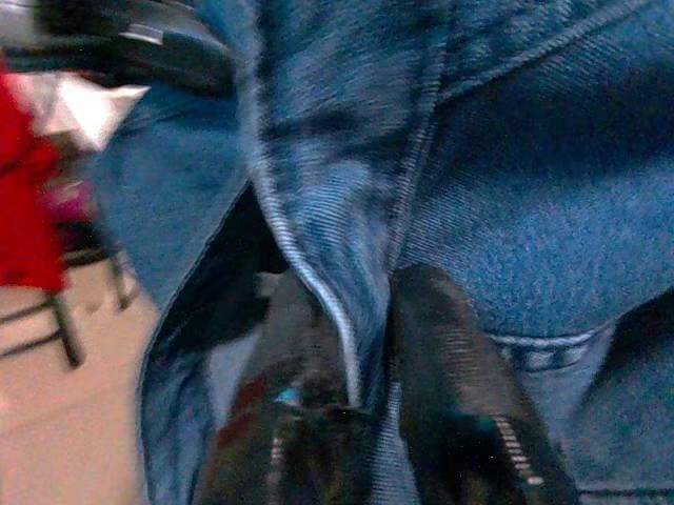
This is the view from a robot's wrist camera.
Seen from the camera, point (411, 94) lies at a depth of 0.087m.
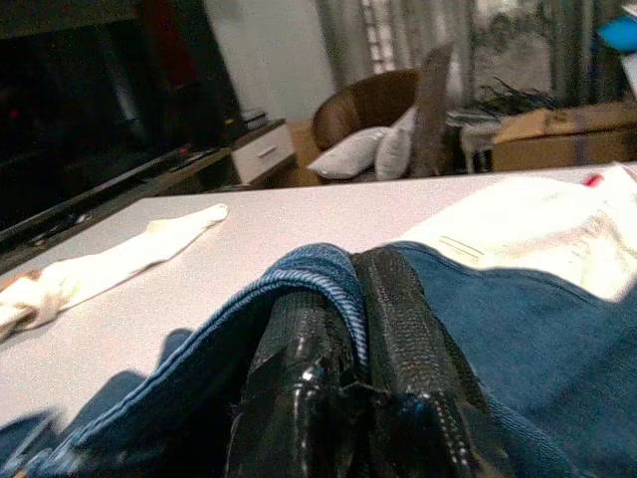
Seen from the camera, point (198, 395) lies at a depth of 0.086m.
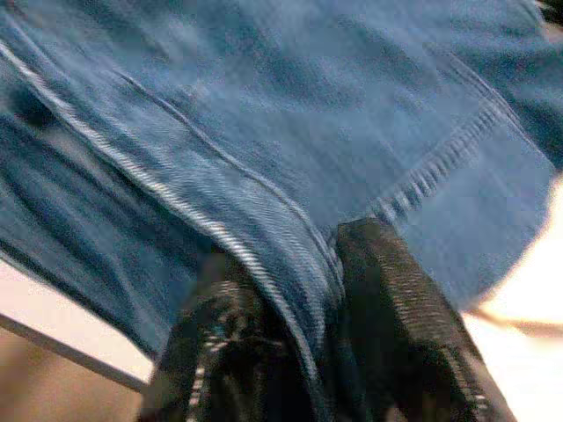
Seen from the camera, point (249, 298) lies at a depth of 0.062m.
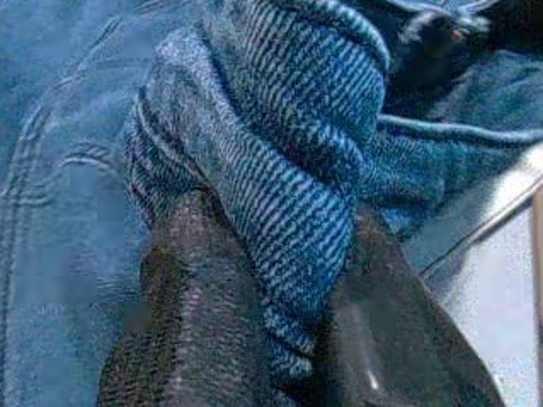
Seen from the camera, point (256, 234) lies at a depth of 0.069m.
